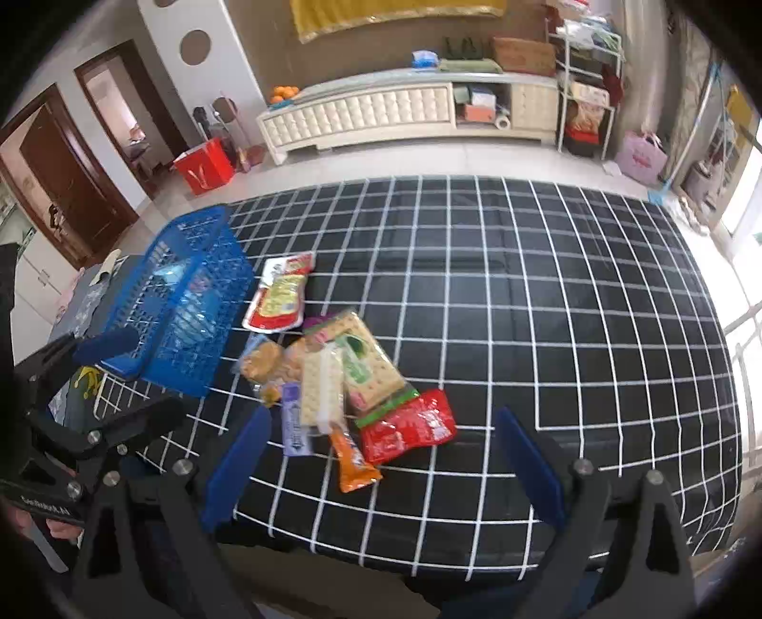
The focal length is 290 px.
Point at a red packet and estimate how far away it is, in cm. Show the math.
Pixel: (424, 422)
Endpoints: (362, 441), (451, 411)
Apparent span = √((451 − 362)² + (441 − 411)²) = 94 px
True span ≈ 9.2 cm
Distance = focal length × true span ÷ apparent span = 290 × 9.2 ÷ 94 = 28.4 cm
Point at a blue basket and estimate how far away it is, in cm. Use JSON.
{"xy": [181, 299], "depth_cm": 27.2}
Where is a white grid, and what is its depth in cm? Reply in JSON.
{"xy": [414, 564], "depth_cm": 20.3}
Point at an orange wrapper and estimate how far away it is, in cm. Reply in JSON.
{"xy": [355, 474], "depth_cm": 24.1}
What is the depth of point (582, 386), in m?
0.257
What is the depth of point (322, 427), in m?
0.252
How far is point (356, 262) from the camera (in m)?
0.407
